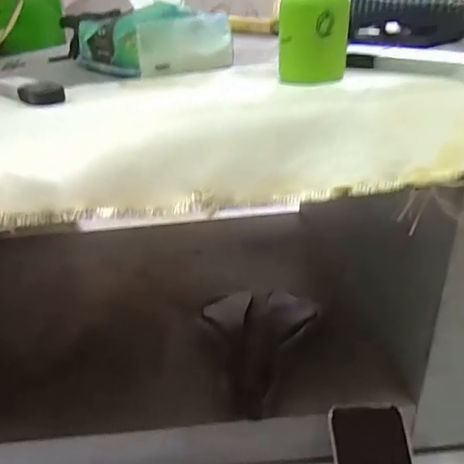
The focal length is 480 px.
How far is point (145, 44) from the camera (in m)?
0.455
